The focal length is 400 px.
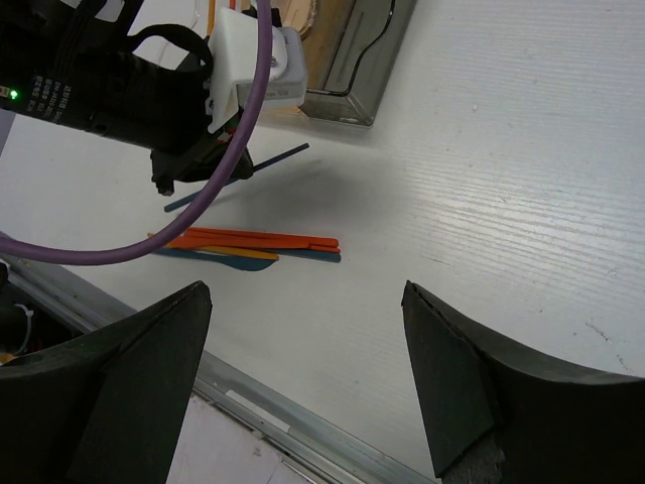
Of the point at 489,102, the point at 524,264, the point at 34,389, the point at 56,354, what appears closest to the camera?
the point at 34,389

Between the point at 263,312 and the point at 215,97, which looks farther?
the point at 263,312

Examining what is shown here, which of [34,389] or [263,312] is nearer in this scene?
[34,389]

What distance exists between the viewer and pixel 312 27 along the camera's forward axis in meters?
0.359

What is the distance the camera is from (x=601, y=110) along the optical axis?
279 mm

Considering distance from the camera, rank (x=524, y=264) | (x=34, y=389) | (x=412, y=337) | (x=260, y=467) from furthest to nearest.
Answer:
(x=260, y=467), (x=524, y=264), (x=412, y=337), (x=34, y=389)

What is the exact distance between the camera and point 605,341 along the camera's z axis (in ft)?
0.833

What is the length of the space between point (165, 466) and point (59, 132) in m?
0.650

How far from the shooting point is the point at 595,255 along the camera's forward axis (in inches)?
10.43

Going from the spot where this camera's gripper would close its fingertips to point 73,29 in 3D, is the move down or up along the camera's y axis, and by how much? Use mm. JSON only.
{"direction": "up", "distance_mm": 125}

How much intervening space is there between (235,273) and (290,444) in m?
0.166

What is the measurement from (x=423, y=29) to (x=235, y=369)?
36.0cm

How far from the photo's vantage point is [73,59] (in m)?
0.204

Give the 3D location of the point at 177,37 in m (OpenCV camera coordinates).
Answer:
(-0.087, -0.126, 0.235)

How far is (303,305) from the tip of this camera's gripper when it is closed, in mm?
211

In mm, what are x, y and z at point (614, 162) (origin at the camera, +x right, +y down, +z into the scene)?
(202, -59, 270)

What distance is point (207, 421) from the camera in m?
0.374

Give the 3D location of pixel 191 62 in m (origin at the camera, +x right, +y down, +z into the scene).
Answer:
(-0.089, -0.127, 0.267)

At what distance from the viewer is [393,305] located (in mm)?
321

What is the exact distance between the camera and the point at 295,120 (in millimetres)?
398

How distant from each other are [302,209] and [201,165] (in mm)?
104

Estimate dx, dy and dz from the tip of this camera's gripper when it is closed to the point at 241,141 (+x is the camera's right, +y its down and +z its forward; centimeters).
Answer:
(-3.4, -6.9, 4.4)

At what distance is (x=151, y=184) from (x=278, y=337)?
25.9 cm

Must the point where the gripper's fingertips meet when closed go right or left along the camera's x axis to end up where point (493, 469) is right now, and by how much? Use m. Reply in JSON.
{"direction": "right", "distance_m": 0.039}

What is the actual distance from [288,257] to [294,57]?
19.0cm

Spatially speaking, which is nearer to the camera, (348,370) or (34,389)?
(34,389)

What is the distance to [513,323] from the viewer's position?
11.01 inches
